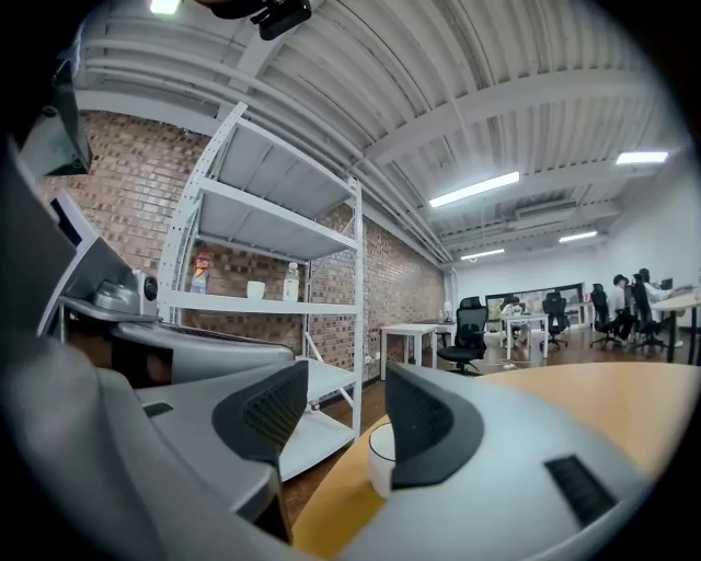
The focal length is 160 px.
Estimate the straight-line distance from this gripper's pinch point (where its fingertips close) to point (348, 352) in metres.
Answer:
1.783

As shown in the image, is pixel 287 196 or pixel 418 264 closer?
pixel 287 196

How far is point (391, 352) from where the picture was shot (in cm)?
236.3

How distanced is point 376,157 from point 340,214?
0.770 meters

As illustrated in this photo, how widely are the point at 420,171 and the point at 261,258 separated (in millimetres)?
2317

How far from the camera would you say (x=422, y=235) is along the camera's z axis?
9.748ft

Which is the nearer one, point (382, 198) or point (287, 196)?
point (287, 196)

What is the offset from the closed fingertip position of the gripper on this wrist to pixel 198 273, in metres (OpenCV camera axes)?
(-0.647, -0.084, 0.463)

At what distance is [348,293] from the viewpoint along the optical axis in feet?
6.088

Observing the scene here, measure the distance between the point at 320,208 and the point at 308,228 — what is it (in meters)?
0.636

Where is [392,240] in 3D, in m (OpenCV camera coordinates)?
(0.731, -0.687, 2.745)

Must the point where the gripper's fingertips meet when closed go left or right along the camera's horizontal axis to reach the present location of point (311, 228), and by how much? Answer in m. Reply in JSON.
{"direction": "left", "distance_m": 0.186}

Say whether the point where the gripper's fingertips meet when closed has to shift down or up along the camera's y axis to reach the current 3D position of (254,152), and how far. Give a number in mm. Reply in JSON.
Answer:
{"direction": "up", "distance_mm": 775}

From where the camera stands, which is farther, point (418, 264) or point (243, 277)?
point (418, 264)

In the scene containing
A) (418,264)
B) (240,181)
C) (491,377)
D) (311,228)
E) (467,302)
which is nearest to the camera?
(491,377)

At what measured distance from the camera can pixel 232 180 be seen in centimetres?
90.8

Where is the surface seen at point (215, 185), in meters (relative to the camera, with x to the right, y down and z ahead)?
(-0.500, -0.353, 0.463)

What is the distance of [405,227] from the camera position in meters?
3.030

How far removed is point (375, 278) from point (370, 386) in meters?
1.425

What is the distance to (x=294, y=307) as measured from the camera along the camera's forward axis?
688mm

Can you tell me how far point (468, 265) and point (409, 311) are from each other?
8.732ft

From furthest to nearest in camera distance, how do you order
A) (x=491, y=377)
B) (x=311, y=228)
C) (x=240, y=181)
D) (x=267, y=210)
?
1. (x=240, y=181)
2. (x=311, y=228)
3. (x=267, y=210)
4. (x=491, y=377)

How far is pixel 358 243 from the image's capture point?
1.100 metres

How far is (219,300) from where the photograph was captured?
18.32 inches

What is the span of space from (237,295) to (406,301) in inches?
102.45

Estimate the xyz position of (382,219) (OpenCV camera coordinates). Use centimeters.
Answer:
(53.4, -99.2, 257.6)

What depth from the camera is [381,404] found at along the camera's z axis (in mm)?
1504
